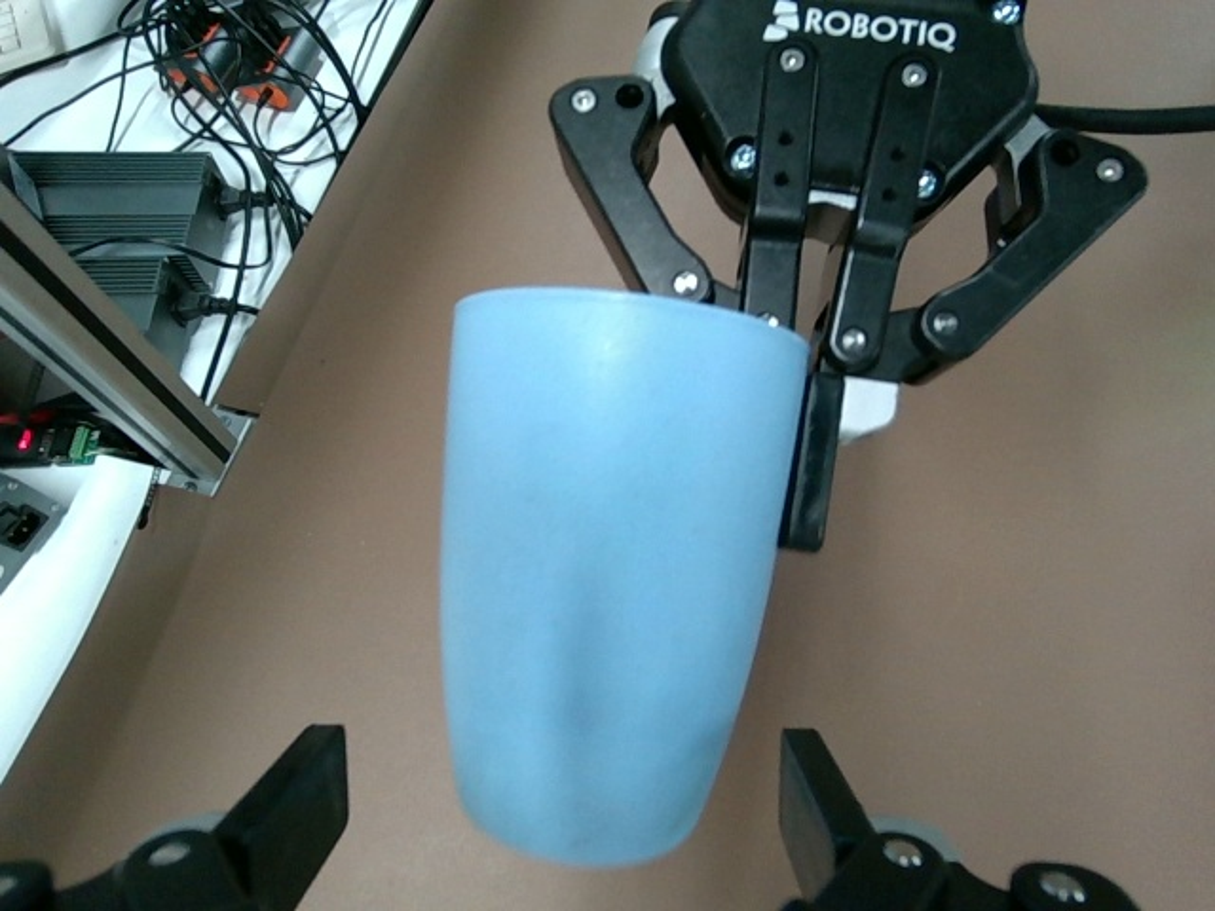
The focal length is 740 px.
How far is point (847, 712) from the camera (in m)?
0.521
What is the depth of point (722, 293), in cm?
18.1
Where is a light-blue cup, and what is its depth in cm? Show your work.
Location: (621, 426)
Endpoints: (565, 863), (637, 294)
Size in the image = √((637 − 565)² + (863 − 294)²) = 574 px
Real size ≈ 11.1 cm
Depth = focal length × real size / size in the image = 740 × 11.1 / 574 = 14.3 cm
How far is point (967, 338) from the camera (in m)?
0.170
